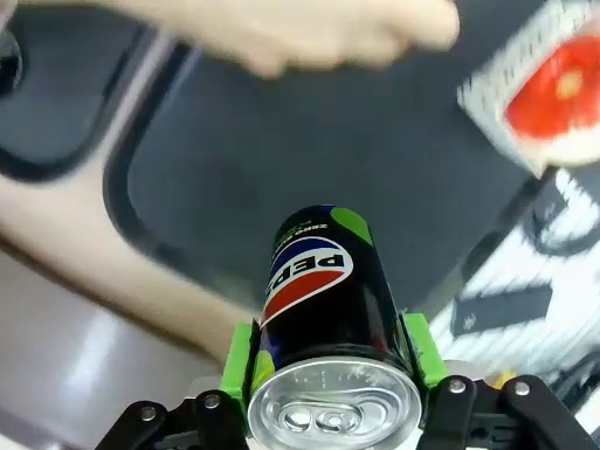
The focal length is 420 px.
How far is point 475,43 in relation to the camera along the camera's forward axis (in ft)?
0.834

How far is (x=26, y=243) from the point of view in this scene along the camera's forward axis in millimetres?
262

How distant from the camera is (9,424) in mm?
341

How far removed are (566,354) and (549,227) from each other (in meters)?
0.273

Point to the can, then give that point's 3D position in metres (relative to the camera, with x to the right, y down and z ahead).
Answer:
(322, 319), at (0.007, 0.030, 0.131)

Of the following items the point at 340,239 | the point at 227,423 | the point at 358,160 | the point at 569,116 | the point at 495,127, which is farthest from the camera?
the point at 358,160

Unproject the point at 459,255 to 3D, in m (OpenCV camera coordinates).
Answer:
(0.128, 0.025, 0.326)

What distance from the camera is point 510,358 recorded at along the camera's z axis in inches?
22.14

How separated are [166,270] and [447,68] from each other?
24.0cm

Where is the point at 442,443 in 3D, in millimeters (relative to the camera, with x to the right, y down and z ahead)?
(36, 55, 92)

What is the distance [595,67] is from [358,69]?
0.148 m

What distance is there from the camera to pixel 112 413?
346 mm

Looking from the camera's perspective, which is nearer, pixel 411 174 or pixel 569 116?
pixel 569 116

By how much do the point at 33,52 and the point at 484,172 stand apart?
322 millimetres

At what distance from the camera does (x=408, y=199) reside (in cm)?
29.9

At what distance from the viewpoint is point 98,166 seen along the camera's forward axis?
0.248 meters

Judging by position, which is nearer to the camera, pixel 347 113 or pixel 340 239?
pixel 340 239

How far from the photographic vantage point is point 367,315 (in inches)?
5.37
